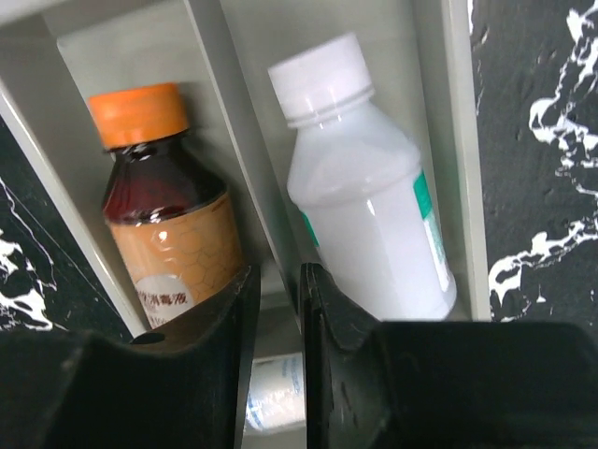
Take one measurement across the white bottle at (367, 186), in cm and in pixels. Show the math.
Real span ≈ 4.2 cm
Opposite edges: (305, 218), (420, 161)
Apparent span = √((420 - 305)² + (218 - 161)²) = 128 px
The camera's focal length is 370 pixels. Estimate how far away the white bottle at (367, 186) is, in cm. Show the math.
Depth = focal length · real span / apparent span = 370 · 4.2 / 128 = 12.1 cm
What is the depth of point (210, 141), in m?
0.15
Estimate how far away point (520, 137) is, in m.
0.14
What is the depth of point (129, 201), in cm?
11.9
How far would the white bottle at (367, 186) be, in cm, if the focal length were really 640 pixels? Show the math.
Depth = focal length · real span / apparent span = 640 · 4.2 / 128 = 21.0 cm
